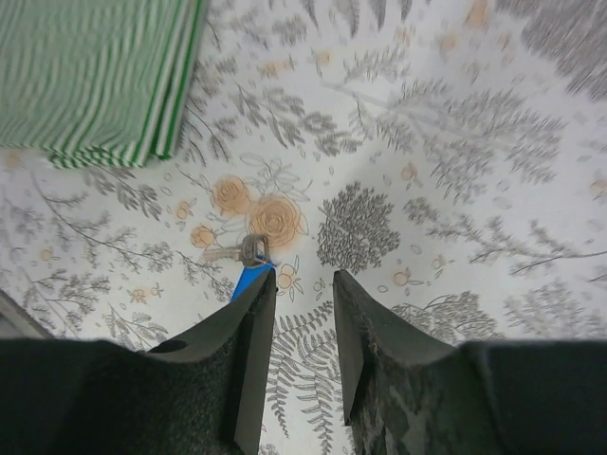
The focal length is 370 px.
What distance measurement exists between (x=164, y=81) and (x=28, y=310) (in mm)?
223

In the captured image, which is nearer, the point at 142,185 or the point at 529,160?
the point at 529,160

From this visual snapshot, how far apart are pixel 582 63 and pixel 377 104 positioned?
0.438 ft

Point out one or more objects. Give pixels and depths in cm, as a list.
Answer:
- green striped cloth (105, 76): 30.2 cm
- blue key (248, 259): 27.1 cm

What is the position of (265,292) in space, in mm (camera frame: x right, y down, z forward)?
(-13, 19, 119)

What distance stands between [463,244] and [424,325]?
2.35 inches

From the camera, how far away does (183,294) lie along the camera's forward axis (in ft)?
0.926

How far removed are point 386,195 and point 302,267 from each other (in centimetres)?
7.8

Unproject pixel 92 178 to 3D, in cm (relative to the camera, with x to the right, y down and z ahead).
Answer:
(-17.9, -4.4, 30.8)

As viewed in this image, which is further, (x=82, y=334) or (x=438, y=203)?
(x=82, y=334)

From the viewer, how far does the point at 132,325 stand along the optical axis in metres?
0.289

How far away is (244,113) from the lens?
285 mm

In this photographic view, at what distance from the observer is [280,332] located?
0.868ft

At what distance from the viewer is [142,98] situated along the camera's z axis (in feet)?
0.942

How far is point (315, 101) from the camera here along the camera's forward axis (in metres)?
0.274

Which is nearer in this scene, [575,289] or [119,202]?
[575,289]

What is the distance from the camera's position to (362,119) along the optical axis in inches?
10.45

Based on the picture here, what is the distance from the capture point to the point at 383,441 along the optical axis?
6.7 cm
